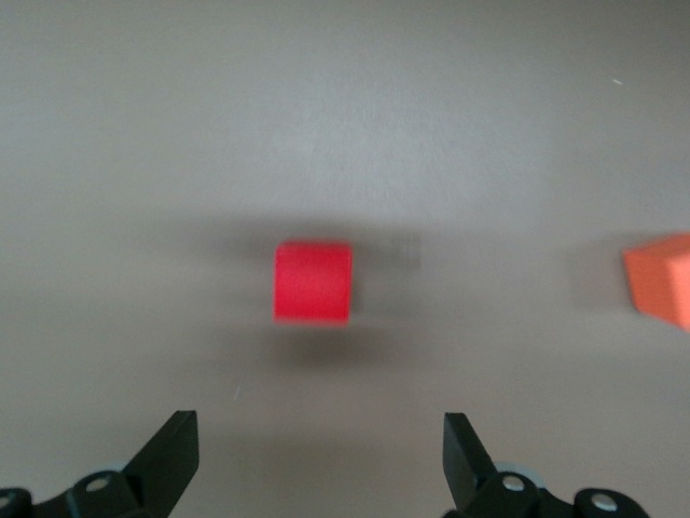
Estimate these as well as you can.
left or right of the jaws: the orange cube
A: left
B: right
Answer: B
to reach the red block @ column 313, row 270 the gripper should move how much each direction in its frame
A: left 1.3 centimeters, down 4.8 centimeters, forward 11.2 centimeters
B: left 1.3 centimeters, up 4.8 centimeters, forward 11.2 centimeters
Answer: B
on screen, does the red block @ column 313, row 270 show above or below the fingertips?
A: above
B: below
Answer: A
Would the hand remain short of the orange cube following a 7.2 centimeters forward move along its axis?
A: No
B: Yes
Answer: B
